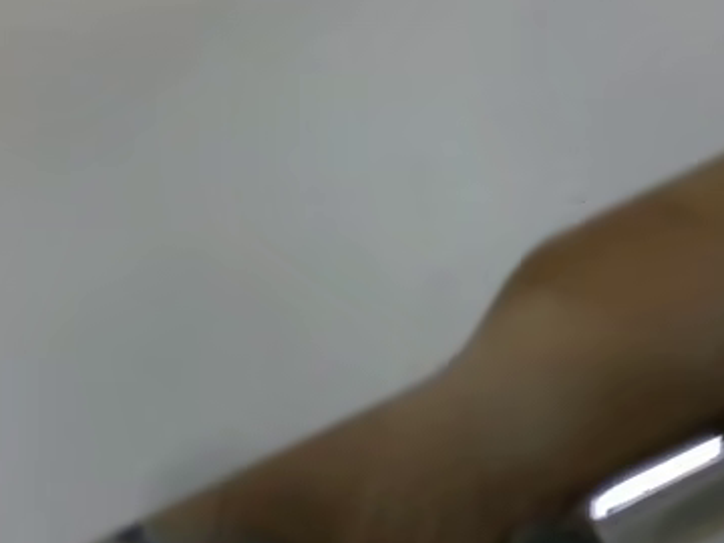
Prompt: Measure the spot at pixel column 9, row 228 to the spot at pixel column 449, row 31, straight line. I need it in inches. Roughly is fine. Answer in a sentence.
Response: The segment joining the spot at pixel column 9, row 228 and the spot at pixel column 449, row 31 has a length of 7 in.

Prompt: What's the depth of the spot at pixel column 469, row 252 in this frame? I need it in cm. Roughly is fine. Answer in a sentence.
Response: The spot at pixel column 469, row 252 is at a depth of 45 cm.

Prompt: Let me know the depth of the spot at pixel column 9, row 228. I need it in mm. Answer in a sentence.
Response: The spot at pixel column 9, row 228 is at a depth of 446 mm.

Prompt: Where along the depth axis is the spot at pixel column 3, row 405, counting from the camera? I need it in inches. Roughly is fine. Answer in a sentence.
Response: From where the picture was taken, the spot at pixel column 3, row 405 is about 17 in away.

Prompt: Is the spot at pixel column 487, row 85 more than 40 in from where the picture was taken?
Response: no

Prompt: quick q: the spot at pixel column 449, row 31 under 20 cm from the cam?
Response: no

